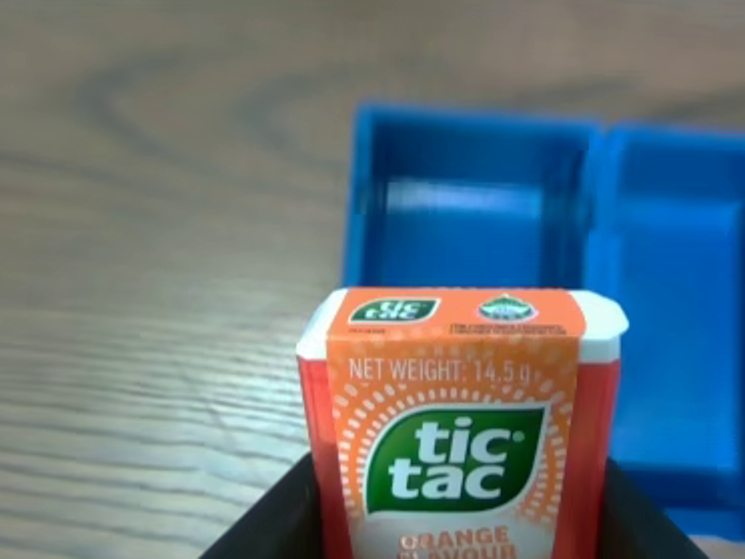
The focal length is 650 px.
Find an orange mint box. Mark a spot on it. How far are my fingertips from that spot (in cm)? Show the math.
Where the fingertips would meet: at (448, 496), depth ≈ 9.6 cm
Orange mint box: at (457, 377), depth ≈ 6.8 cm
Forward = object depth − fingertip depth = 6.8 − 9.6 = -2.8 cm
Right of the fingertips ≈ 0.1 cm
Down from the fingertips ≈ -2.3 cm
Distance = √(forward² + right² + down²) = √((-2.8)² + 0.1² + (-2.3)²) = 3.6 cm
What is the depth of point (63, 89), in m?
0.336
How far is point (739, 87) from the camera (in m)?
0.352
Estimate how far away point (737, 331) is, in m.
0.323
